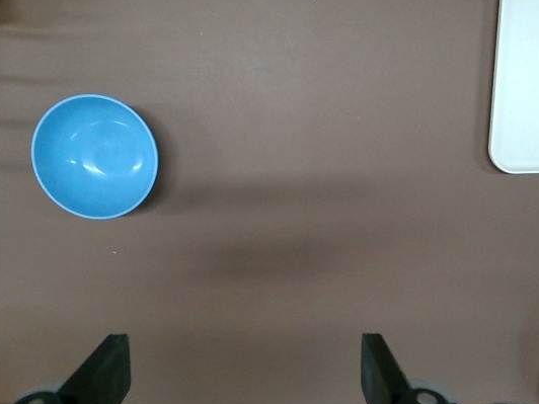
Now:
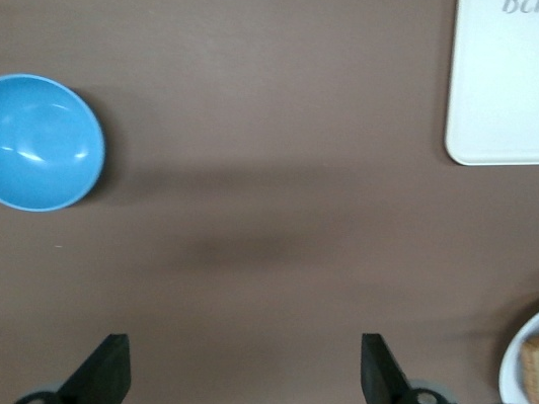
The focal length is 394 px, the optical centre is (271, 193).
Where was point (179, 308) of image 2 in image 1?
[225, 313]
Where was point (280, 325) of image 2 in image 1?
[322, 332]
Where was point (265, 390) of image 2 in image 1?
[308, 397]
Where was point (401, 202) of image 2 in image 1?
[444, 210]
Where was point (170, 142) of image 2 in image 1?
[218, 154]
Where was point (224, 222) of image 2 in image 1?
[268, 230]
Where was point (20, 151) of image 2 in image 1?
[84, 164]
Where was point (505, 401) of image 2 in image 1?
out of view
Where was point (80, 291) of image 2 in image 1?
[134, 294]
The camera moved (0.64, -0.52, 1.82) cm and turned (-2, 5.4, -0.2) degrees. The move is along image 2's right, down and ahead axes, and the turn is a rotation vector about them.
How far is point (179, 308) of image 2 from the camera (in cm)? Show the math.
Same point in image 1: (225, 313)
Lens distortion: small
With the camera's turn undone = (225, 313) rotated by (2, -5.4, 0.2) degrees = (187, 300)
Shift in x = 187 - 179 = 8 px, too small to triangulate
Estimated depth ≈ 49.2 cm
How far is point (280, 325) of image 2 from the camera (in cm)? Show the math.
Same point in image 1: (322, 332)
Lens distortion: small
With the camera's turn undone = (322, 332) rotated by (2, -5.4, 0.2) degrees = (284, 316)
Shift in y = 316 - 325 = -9 px, too small to triangulate
Estimated depth ≈ 51.2 cm
